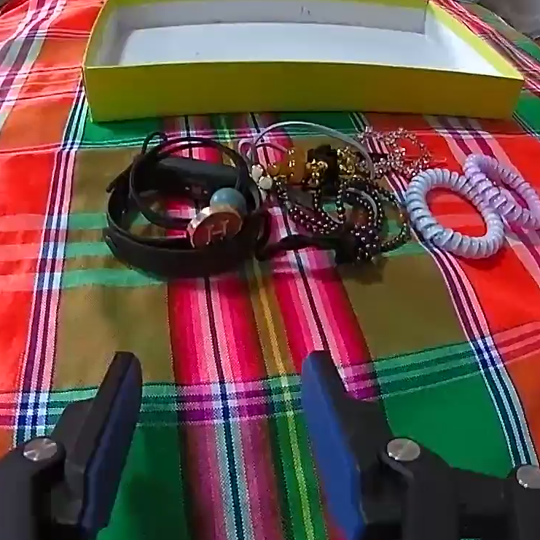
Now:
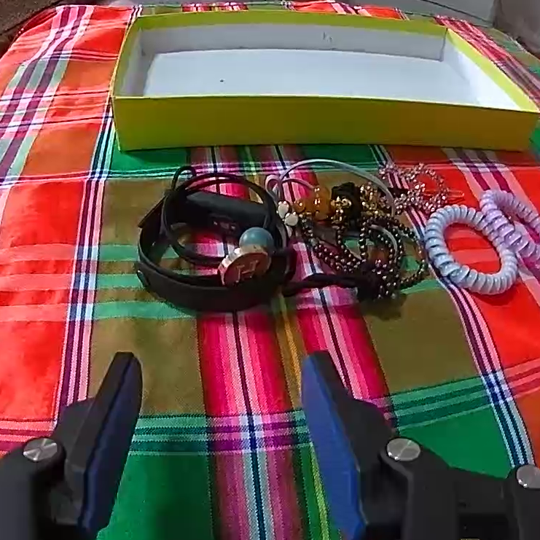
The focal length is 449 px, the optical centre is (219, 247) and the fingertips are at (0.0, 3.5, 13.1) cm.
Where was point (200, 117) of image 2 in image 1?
[173, 85]
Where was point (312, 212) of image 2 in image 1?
[287, 175]
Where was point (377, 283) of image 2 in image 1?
[356, 244]
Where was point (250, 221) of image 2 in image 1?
[221, 183]
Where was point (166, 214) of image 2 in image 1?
[134, 178]
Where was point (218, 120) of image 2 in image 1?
[192, 88]
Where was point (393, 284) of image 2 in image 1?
[373, 246]
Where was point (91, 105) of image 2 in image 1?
[65, 80]
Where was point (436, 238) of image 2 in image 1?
[417, 201]
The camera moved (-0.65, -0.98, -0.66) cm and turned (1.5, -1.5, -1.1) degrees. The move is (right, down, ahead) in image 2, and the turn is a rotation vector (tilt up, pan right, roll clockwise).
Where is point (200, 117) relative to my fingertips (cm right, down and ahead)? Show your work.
In image 1: (173, 85)
Lens distortion: too large to triangulate
Depth by eye: about 23.3 cm
Right of the camera: about -1.0 cm
Down from the camera: about -7.0 cm
Offset = (right, down, depth) - fingertips = (-1.0, -7.0, 23.3) - (0.0, 3.5, 13.1) = (-1.0, -10.5, 10.2) cm
Would closing now pinch that exact spot? no
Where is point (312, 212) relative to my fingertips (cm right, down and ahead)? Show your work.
In image 1: (287, 175)
Lens distortion: small
With the camera's turn undone = (287, 175) rotated by (-1.5, 1.5, 1.1) degrees = (300, 188)
Disparity in y = 188 - 212 = -24 px
Pixels from centre = 188 - 247 = -59 px
Depth = (focal length * move down - pixels from centre * move ahead) / disparity = (449 * (-0.98) - (-59) * (-0.66)) / (-24) = (-440.02 - 38.94) / (-24) = -478.96 / (-24) = 20.0 cm
Right of the camera = (x - centre x) * depth / focal length = (312 - 219) * 20.0 / 449 = 4.1 cm
Down from the camera = (y - centre y) * depth / focal length = (212 - 247) * 20.0 / 449 = -1.6 cm
Offset = (right, down, depth) - fingertips = (4.1, -1.6, 20.0) - (0.0, 3.5, 13.1) = (4.1, -5.1, 6.9) cm
Would closing now pinch that exact spot? no
